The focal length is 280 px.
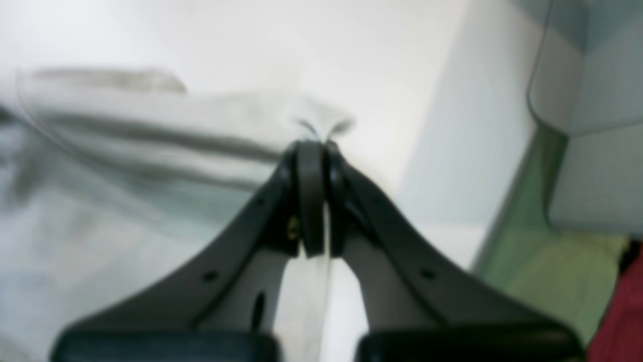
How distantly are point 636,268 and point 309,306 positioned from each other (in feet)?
1.319

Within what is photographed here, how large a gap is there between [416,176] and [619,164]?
17.3 centimetres

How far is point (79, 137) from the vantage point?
16.4 cm

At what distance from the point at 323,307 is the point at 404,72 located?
0.221 m

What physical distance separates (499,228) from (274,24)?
28.2cm

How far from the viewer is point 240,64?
0.704 feet

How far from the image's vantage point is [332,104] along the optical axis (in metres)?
0.236

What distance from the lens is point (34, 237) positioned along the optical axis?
17.3cm

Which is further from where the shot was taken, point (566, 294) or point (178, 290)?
point (566, 294)

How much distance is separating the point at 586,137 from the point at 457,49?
6.10 inches

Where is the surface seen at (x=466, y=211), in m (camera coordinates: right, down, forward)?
(0.138, 0.029, 0.265)

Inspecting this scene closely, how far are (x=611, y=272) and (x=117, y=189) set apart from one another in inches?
19.54

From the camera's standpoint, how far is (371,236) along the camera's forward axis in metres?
0.075

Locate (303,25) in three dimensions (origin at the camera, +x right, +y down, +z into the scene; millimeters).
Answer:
(-16, -131, 231)

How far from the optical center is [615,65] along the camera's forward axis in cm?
27.0

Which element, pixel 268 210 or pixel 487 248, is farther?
pixel 487 248

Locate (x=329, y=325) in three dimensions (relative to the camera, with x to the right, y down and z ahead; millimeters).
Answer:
(6, 118, 225)

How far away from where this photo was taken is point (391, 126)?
25.0 centimetres

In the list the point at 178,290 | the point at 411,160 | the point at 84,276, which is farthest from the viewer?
the point at 411,160

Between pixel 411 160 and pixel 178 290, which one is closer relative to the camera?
pixel 178 290

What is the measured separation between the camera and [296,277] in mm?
219

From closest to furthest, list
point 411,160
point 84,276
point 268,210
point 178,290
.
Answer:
1. point 178,290
2. point 268,210
3. point 84,276
4. point 411,160

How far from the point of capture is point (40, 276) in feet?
0.569
